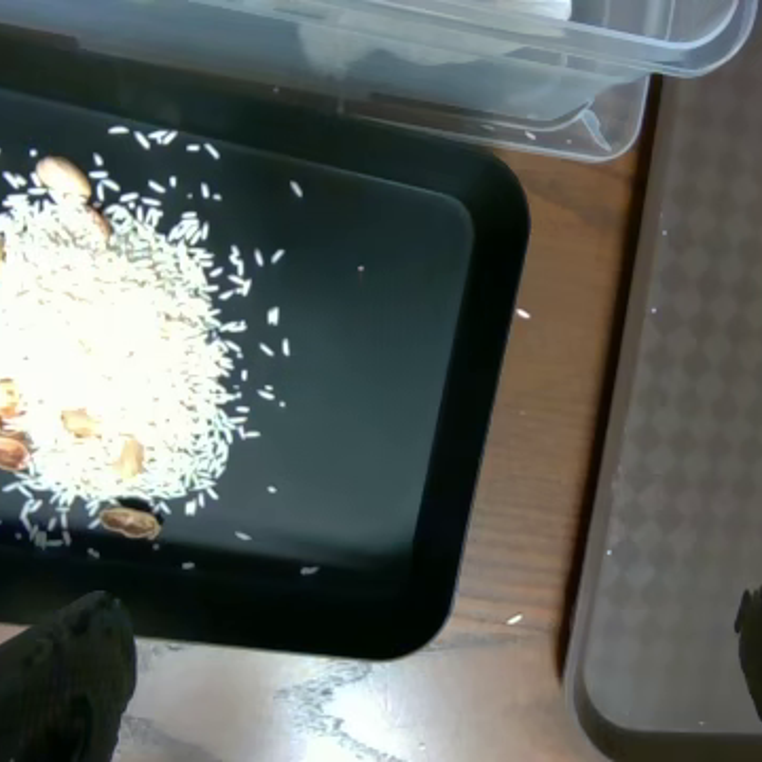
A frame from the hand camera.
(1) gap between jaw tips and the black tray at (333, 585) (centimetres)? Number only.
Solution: 19.6
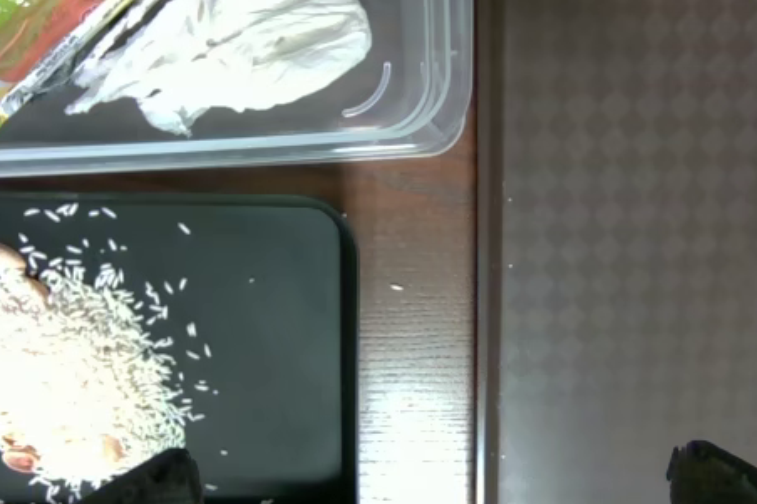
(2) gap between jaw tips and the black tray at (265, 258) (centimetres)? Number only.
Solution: 18.8
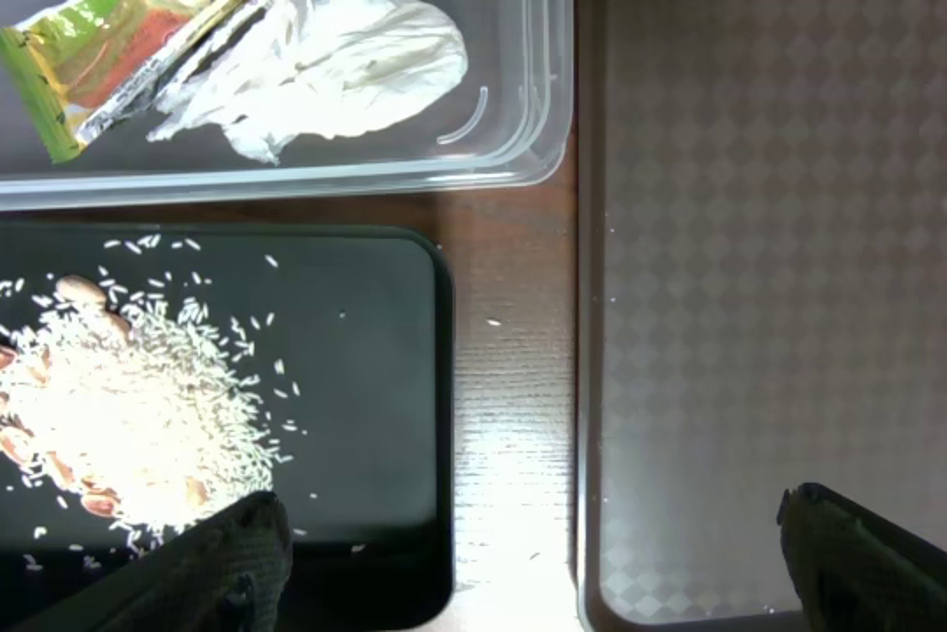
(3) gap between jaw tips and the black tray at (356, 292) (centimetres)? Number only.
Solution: 18.8
